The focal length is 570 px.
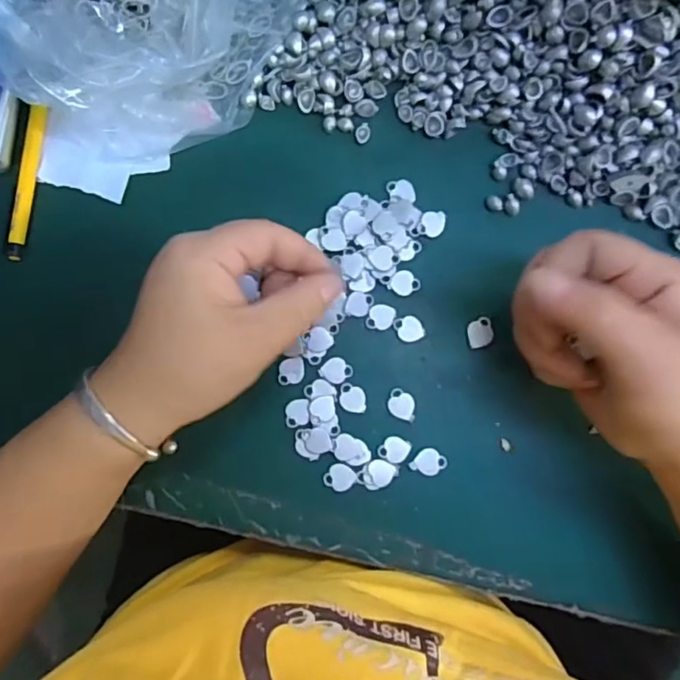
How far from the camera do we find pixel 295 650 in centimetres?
20.2

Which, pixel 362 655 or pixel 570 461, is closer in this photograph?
pixel 362 655

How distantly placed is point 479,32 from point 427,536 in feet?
0.878

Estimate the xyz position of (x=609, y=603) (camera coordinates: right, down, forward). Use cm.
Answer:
(13.3, 13.2, 32.4)

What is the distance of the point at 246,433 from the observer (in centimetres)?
30.4

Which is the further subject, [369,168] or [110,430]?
[369,168]

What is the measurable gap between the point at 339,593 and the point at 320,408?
0.303 feet

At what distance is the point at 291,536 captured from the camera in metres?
0.306

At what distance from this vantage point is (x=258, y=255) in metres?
0.240

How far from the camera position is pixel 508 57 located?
0.304 metres

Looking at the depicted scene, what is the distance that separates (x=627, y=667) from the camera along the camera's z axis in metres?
0.435

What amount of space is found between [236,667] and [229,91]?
0.271m

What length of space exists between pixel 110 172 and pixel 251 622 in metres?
0.234

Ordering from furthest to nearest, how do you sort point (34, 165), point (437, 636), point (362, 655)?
point (34, 165) → point (437, 636) → point (362, 655)

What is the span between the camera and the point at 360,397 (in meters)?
0.310

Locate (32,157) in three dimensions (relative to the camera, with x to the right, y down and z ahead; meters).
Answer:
(-0.172, -0.102, 0.287)

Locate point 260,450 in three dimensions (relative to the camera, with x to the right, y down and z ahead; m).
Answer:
(-0.045, 0.058, 0.304)

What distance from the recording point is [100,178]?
295 millimetres

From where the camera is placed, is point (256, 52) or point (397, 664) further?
point (256, 52)

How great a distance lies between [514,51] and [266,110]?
0.134m

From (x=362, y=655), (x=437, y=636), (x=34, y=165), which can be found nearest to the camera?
(x=362, y=655)

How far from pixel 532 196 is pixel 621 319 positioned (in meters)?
0.113

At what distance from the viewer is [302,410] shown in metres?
0.306
